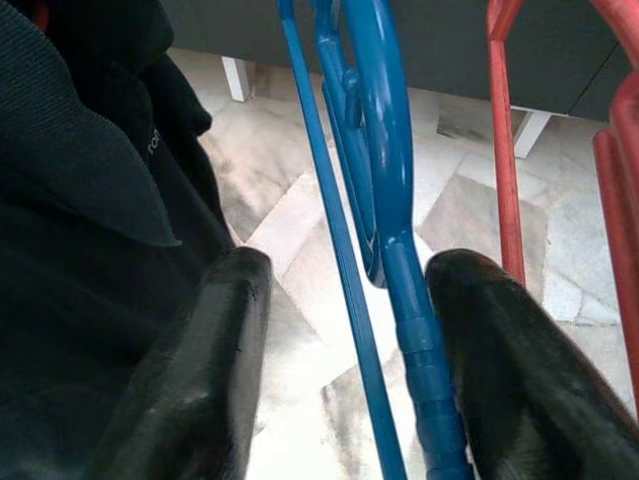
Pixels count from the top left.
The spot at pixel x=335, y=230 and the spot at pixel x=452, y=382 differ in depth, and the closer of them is the spot at pixel x=452, y=382.
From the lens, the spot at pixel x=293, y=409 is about 0.732 metres away.
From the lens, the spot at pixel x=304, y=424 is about 0.721 metres away.
